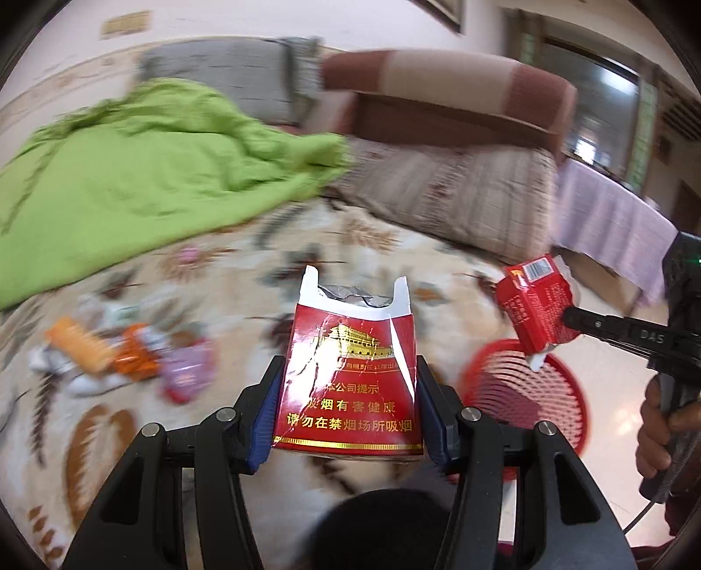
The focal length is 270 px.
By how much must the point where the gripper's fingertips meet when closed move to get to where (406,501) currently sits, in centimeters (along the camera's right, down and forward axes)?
(4.8, 13.9, 4.1)

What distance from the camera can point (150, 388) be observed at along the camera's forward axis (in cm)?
22.9

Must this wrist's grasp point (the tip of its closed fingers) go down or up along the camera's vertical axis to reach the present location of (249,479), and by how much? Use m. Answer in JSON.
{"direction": "down", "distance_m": 0.127}

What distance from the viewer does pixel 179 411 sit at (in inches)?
8.50

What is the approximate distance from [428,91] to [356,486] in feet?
2.986

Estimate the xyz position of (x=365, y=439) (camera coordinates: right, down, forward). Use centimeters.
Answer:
(0.6, 5.1, 8.5)

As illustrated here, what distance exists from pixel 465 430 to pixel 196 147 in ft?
2.550

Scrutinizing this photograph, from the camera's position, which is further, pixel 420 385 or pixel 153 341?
pixel 153 341

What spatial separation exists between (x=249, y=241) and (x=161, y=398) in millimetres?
359

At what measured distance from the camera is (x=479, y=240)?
1.678ft

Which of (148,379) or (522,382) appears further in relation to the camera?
(522,382)

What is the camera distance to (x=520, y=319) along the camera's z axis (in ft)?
0.582

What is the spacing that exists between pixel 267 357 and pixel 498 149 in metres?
0.725

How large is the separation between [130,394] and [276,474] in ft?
0.633

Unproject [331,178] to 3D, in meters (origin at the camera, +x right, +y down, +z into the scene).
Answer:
(-0.050, -0.313, 0.697)

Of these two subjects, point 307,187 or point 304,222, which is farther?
point 307,187

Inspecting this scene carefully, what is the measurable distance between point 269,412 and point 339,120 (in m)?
0.997

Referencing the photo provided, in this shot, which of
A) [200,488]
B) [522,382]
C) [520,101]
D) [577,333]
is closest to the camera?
[200,488]

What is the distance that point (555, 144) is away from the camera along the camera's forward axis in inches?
18.03

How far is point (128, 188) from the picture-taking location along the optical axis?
1.415ft

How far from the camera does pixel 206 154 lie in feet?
1.869

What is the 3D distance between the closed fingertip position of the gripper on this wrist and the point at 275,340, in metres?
0.203

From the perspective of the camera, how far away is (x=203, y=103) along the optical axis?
20.99 inches

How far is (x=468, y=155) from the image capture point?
2.039 feet

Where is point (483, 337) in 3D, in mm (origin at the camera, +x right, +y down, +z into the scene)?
(199, 66, 360)

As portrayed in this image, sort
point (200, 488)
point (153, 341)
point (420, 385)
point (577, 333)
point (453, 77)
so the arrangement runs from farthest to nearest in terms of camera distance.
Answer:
point (453, 77)
point (153, 341)
point (577, 333)
point (420, 385)
point (200, 488)

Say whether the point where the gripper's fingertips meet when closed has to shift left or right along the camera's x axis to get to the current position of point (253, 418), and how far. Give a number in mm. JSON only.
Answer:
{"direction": "left", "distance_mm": 30}
